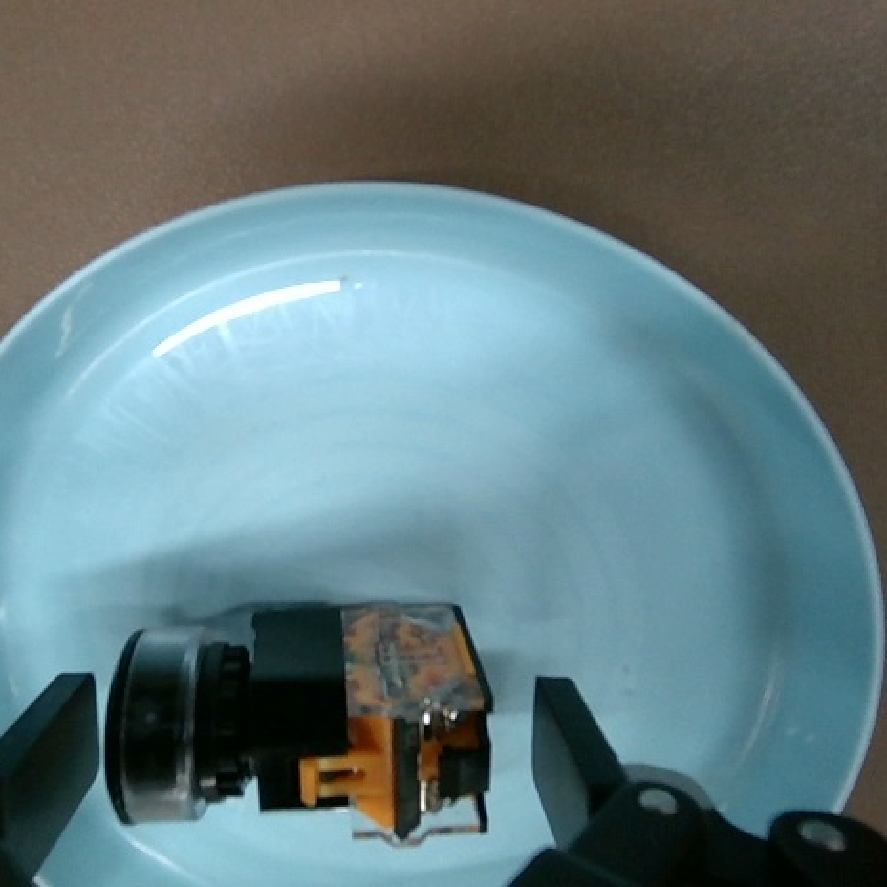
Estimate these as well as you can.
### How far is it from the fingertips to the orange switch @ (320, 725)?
Approximately 3.9 centimetres.

